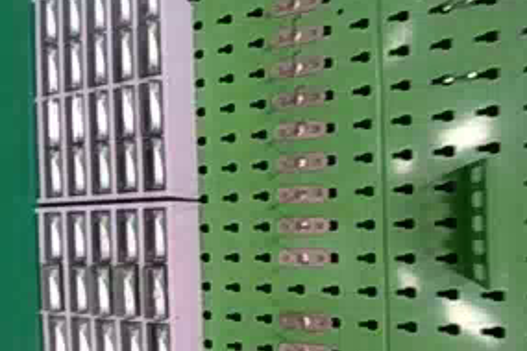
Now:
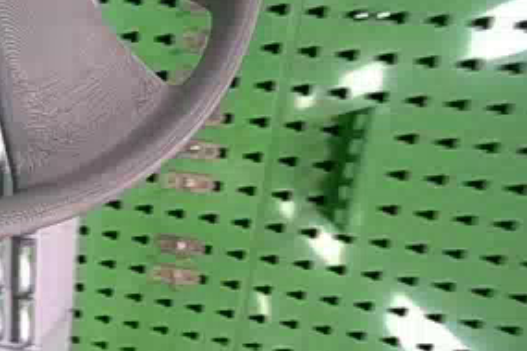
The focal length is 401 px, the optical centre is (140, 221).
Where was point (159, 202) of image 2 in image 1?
[278, 280]
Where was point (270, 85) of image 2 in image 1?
[369, 157]
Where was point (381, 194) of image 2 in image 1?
[524, 244]
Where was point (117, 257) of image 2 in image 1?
[242, 339]
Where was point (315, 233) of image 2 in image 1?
[455, 294]
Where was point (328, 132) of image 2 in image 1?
[441, 190]
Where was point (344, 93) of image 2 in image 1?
[450, 150]
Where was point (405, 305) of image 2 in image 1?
out of view
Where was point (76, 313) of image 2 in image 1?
out of view
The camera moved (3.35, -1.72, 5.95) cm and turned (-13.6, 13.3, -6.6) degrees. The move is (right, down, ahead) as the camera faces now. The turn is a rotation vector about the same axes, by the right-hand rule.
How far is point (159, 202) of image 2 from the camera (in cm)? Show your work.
Same point in image 1: (278, 280)
Lens distortion: small
Without the rotation = (278, 280) rotated by (13.6, -13.3, 6.6) degrees = (177, 193)
Shift in x = 177 - 159 = 18 px
Pixels from centre = 177 - 140 = 37 px
Depth = (focal length * move right - pixels from centre * move ahead) / shift = (401 * 3.35 - 37 * 5.95) / 18 = (1343.35 - 220.15) / 18 = 1123.2 / 18 = 62.4 cm
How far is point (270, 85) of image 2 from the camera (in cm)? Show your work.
Same point in image 1: (369, 157)
Lens distortion: small
Without the rotation = (369, 157) rotated by (13.6, -13.3, 6.6) degrees = (278, 87)
Shift in x = 278 - 270 = 8 px, too small to triangulate
Depth: about 56.0 cm
